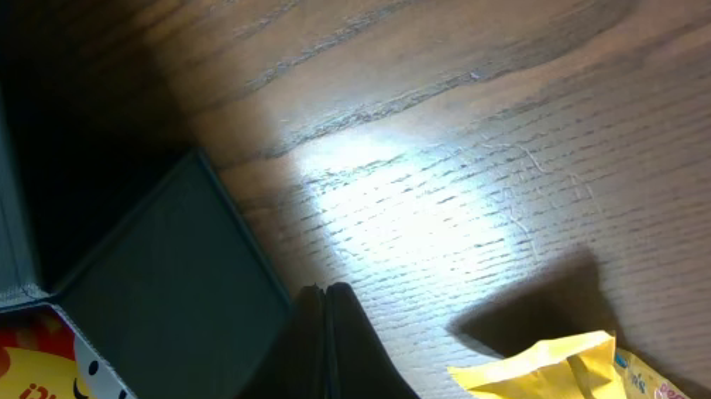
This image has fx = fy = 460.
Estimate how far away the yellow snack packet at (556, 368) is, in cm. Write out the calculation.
True size: about 7.9 cm
Edges: (449, 368), (651, 368)
Size in the image = 651 - 449 = 202 px
Depth = focal length * true size / size in the image = 460 * 7.9 / 202 = 18.0 cm
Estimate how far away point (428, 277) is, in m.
0.186
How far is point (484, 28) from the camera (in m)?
0.136
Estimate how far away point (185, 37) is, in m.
0.157
